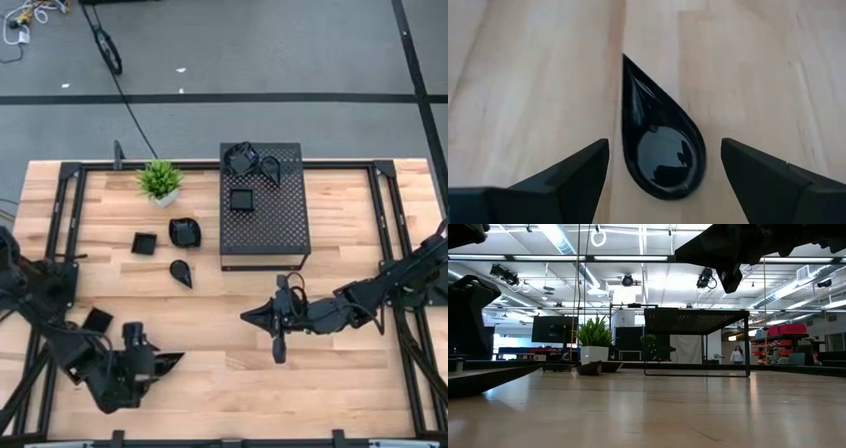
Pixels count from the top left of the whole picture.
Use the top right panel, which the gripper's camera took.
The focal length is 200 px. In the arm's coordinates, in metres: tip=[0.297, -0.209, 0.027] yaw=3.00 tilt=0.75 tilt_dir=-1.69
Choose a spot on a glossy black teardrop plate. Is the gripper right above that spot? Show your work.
Glossy black teardrop plate: pixel (659, 155)
Going straight down, the gripper lands at: (664, 160)
Error right in the image ≈ -0.003 m
Error up in the image ≈ 0.004 m
Image right, in the arm's axes = (cos(yaw), sin(yaw)) = (cos(3.00), sin(3.00)) = (-0.990, 0.141)
Image up, in the arm's axes = (-sin(yaw), cos(yaw)) = (-0.141, -0.990)
Move = error right × image right + error up × image up = -0.003 × (-0.990, 0.141) + 0.004 × (-0.141, -0.990) = (0.002, -0.004) m
Goal = tip + move = (0.297, -0.209) + (0.002, -0.004) = (0.299, -0.213) m
Distance to move = √(0.002² + (-0.004)²) = 0.004 m
Lined up (within 0.02 m)? 0.004 < 0.02, so yes
